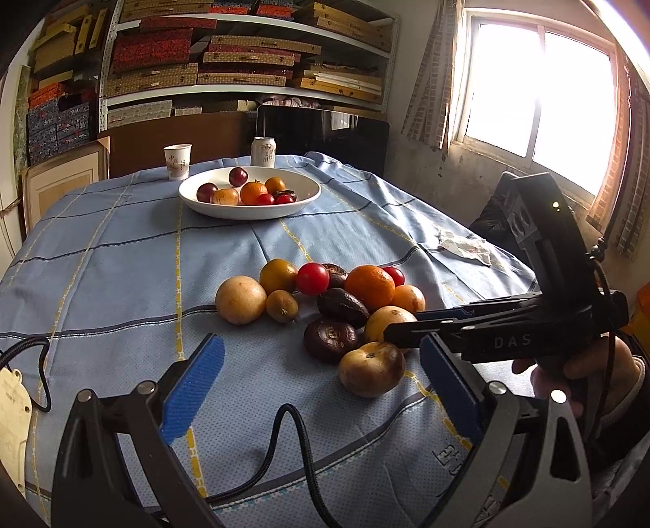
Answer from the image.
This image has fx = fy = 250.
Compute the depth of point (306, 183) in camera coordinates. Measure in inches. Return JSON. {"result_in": 18.9}
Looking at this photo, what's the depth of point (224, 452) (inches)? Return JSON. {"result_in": 4.2}
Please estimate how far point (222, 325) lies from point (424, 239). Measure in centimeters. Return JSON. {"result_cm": 33.9}
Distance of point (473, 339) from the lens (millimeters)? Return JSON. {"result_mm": 107}
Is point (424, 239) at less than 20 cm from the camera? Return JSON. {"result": false}
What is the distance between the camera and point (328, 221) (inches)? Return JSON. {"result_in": 16.0}
